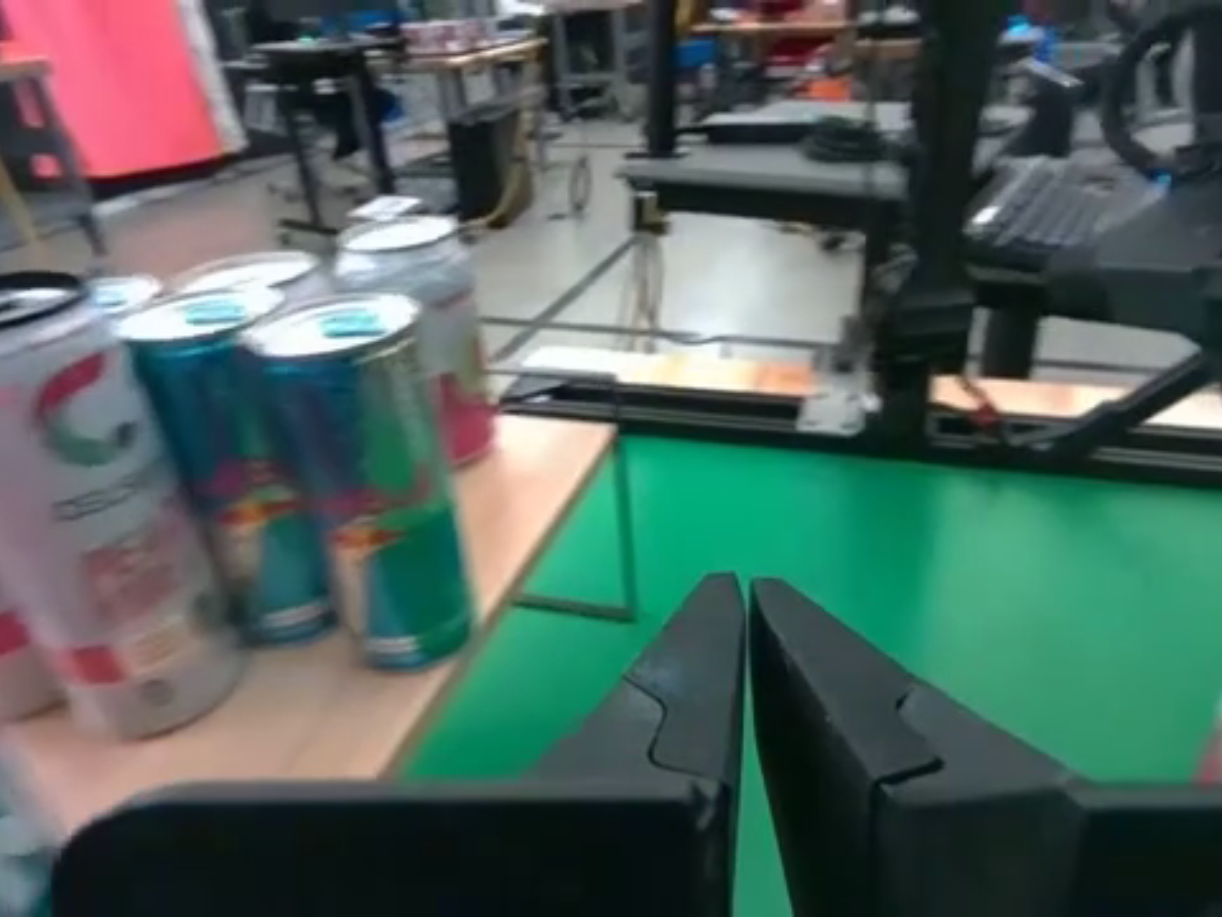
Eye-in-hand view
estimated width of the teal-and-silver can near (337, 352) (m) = 0.047
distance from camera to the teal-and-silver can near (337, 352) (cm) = 25.2
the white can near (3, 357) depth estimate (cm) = 22.1
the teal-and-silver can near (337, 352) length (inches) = 5.5
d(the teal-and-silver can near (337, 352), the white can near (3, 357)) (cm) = 8.5
